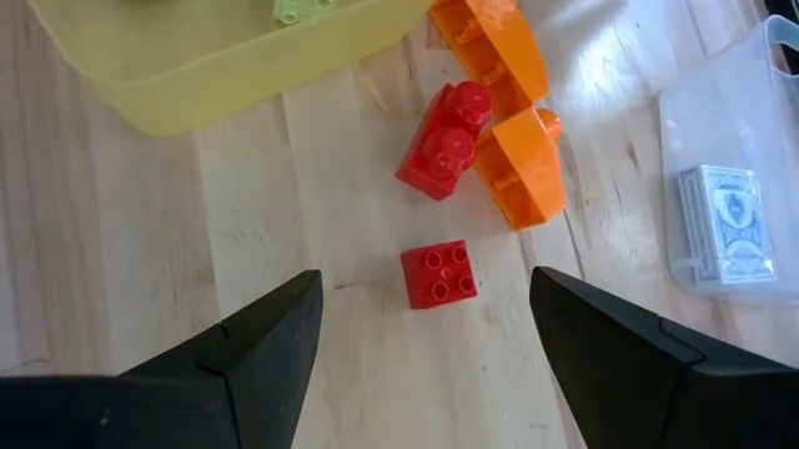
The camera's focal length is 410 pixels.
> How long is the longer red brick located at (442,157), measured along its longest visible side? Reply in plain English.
Physically, the longer red brick located at (442,157) is about 67 mm in length.
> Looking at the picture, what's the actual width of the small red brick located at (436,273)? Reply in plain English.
The true width of the small red brick located at (436,273) is 35 mm.
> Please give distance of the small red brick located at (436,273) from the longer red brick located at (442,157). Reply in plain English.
From the small red brick located at (436,273) to the longer red brick located at (442,157) it is 61 mm.
